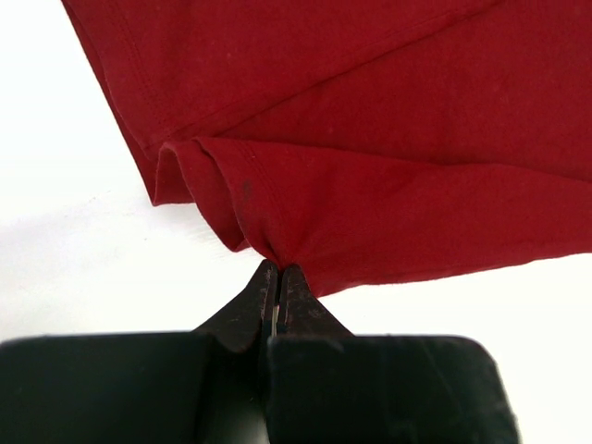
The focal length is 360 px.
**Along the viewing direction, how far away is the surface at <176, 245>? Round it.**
About 25cm.

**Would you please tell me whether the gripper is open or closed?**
The gripper is closed, or very nearly so, with its fingertips together.

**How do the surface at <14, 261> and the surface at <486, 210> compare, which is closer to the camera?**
The surface at <486, 210>.

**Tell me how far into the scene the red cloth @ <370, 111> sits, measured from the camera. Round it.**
About 23cm.

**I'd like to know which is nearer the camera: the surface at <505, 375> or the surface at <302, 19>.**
The surface at <302, 19>.

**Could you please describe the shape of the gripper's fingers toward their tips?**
The fingers taper to narrow points at their tips.

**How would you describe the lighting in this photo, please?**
Bright, with a washed-out white background.

